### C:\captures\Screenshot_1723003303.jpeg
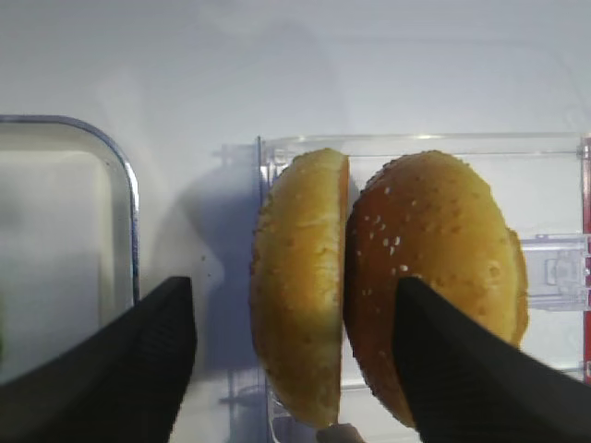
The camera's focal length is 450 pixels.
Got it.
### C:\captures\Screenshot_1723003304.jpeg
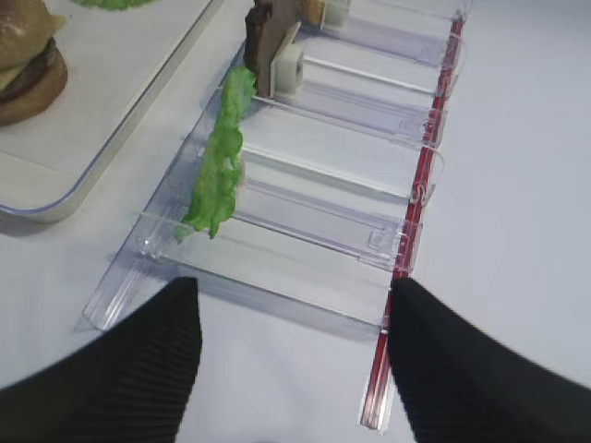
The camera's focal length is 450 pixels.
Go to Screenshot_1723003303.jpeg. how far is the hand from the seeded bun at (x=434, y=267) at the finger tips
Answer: Roughly 40mm.
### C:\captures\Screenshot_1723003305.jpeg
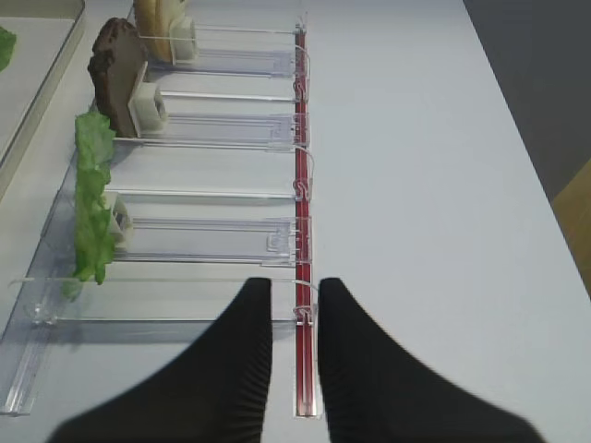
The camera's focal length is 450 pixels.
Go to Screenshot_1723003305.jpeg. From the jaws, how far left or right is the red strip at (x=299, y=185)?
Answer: Estimate: 3mm to the right.
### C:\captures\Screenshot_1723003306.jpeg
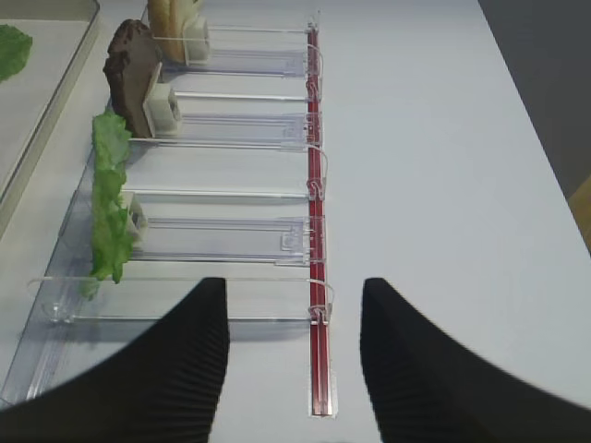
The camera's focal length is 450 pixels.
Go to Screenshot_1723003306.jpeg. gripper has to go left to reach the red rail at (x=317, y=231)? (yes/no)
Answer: no
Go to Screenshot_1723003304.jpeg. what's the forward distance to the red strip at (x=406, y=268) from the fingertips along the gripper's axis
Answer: Still 167mm.
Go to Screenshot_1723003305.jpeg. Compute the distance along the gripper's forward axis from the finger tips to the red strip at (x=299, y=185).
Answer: The red strip at (x=299, y=185): 244mm.
